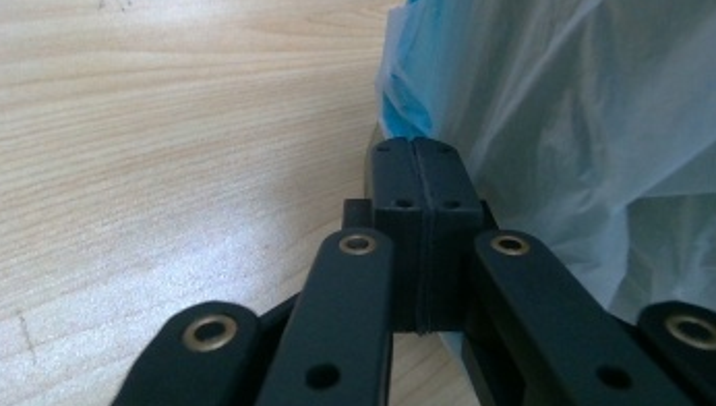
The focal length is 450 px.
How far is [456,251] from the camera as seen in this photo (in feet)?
0.290

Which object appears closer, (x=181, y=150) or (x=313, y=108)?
(x=181, y=150)

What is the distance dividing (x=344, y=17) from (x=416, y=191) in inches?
6.84

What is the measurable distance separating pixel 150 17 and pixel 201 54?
0.096 ft

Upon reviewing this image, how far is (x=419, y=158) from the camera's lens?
11.4 cm

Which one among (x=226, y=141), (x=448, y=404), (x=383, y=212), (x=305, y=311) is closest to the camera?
(x=305, y=311)

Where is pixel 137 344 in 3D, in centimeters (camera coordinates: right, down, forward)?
(-6.9, 4.5, 14.6)

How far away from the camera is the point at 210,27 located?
209 millimetres

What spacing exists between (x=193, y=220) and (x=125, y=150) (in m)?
0.038

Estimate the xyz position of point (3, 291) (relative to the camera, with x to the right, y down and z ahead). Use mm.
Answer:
(-108, 27, 142)

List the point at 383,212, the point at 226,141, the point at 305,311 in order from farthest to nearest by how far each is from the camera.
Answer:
1. the point at 226,141
2. the point at 383,212
3. the point at 305,311

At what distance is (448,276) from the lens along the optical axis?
90mm

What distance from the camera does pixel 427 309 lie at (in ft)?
0.303

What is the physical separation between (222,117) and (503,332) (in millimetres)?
157

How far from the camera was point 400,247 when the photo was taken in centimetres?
8.9

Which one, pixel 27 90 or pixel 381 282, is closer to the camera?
pixel 381 282

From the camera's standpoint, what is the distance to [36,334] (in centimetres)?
14.0

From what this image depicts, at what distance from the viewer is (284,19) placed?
0.224m

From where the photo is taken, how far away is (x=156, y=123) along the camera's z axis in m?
0.181

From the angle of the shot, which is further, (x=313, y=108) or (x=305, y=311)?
(x=313, y=108)

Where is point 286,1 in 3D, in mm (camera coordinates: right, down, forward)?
(-37, -105, 231)

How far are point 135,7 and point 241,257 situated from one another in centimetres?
12.8
